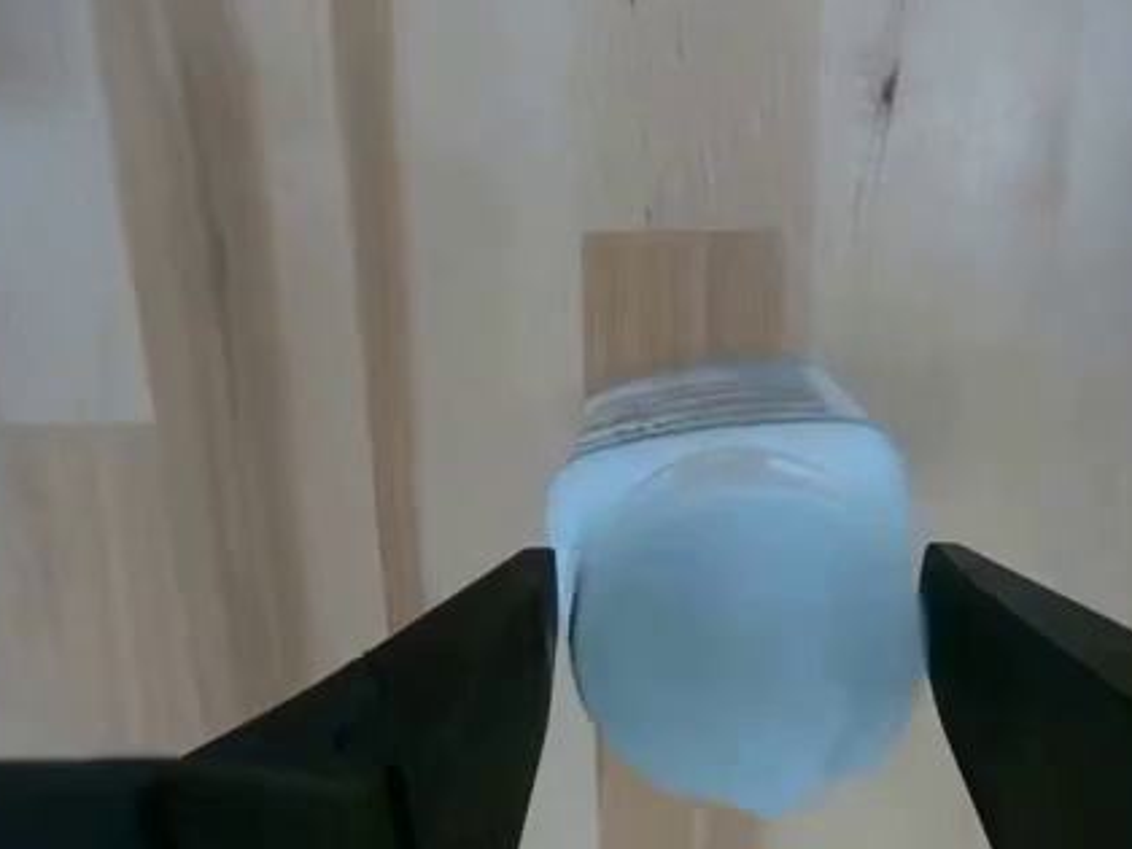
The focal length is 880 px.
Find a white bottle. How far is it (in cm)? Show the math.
Pixel: (726, 489)
Edges: (563, 619), (909, 564)
Size in pixels = sqrt((909 - 563)**2 + (619 - 564)**2) = 350 px
Real size ~ 4.0 cm
Distance from the camera = focal length * real size / size in pixels = 880 * 4.0 / 350 = 10.1 cm
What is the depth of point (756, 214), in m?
0.164
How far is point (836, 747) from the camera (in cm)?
10.0
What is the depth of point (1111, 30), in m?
0.155
